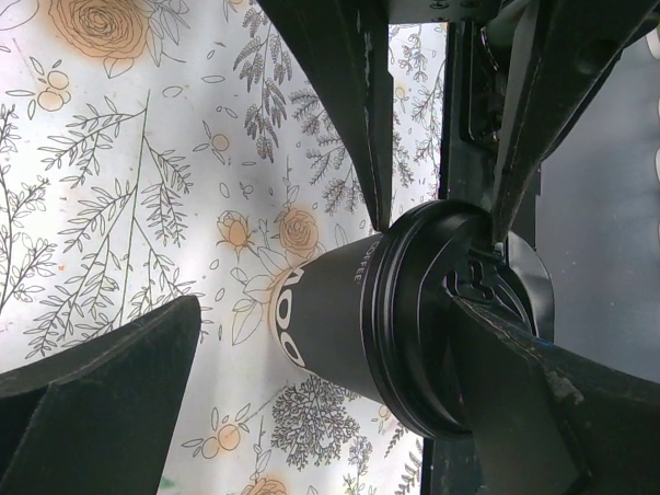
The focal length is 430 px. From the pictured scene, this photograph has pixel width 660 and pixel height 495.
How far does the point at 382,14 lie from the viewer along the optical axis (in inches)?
5.84

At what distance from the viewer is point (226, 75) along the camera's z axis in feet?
0.769

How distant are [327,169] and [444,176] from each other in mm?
112

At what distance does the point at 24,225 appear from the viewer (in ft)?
0.569

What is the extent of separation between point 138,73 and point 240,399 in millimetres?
168

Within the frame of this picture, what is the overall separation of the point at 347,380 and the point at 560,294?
1.063ft

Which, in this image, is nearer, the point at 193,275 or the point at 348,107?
the point at 348,107

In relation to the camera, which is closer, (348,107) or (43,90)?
(348,107)

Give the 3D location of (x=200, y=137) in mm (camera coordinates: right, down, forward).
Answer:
(-67, -57, 222)

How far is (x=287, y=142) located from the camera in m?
0.252

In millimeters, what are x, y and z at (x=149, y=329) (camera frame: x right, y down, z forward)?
(-46, 21, 108)

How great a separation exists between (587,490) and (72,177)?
206 mm

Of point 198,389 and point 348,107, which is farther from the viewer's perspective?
point 198,389

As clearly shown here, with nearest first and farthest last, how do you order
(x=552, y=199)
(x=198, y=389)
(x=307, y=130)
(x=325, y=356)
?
(x=325, y=356) → (x=198, y=389) → (x=307, y=130) → (x=552, y=199)

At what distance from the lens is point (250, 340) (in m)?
0.224

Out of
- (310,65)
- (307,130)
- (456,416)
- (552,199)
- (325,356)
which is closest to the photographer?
(310,65)

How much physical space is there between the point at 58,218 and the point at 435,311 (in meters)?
0.159

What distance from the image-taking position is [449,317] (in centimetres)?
14.6

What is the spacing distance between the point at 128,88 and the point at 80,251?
8.1 cm

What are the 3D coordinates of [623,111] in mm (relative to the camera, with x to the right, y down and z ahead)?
(379, -176, 555)

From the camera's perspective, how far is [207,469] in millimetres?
203

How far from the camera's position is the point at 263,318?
0.229 meters

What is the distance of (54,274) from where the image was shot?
0.177 m
